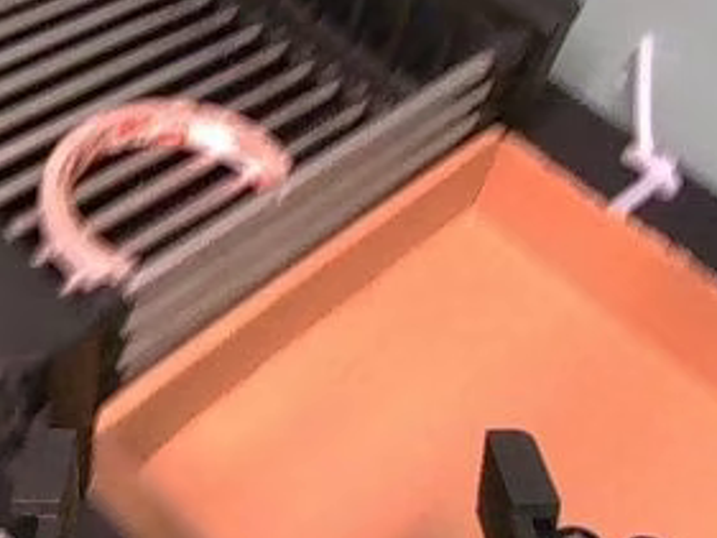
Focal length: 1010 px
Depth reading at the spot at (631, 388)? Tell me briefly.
Close to 0.373 m.
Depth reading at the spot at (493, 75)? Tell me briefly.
Close to 0.363 m.
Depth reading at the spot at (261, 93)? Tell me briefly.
Close to 0.417 m.
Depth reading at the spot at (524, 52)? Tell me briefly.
Close to 0.363 m.
